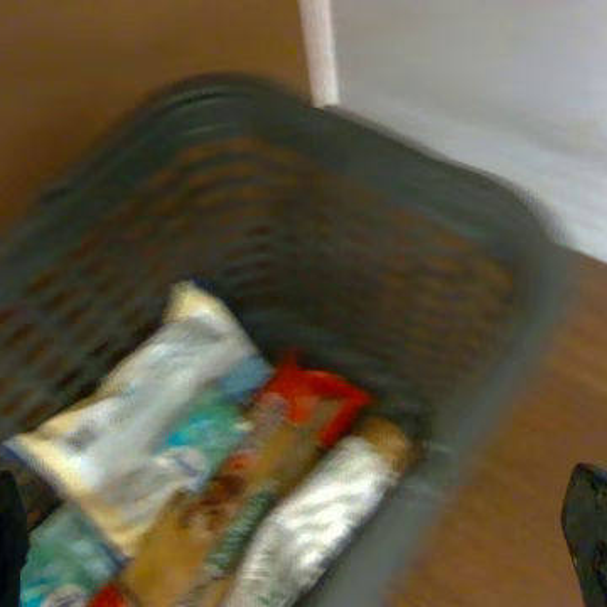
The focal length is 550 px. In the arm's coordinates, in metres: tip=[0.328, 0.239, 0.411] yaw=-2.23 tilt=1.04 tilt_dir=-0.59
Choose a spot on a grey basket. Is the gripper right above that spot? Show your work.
Grey basket: at (381, 260)
Spot straight below the gripper: (335, 590)
Offset right in the image: about 0.037 m
Offset up in the image: about 0.223 m
Image right, in the arm's axes = (cos(yaw), sin(yaw)) = (cos(-2.23), sin(-2.23)) = (-0.612, -0.790)
Image up, in the arm's axes = (-sin(yaw), cos(yaw)) = (0.790, -0.612)
Move = offset right * image right + offset up * image up = 0.037 * (-0.612, -0.790) + 0.223 * (0.790, -0.612) = (0.154, -0.166) m
New position = tip + move = (0.328, 0.239) + (0.154, -0.166) = (0.482, 0.073) m
Length of the move = sqrt(0.154^2 + (-0.166)^2) = 0.226 m
Lined up (within 0.02 m)? 0.226 >= 0.02, so no
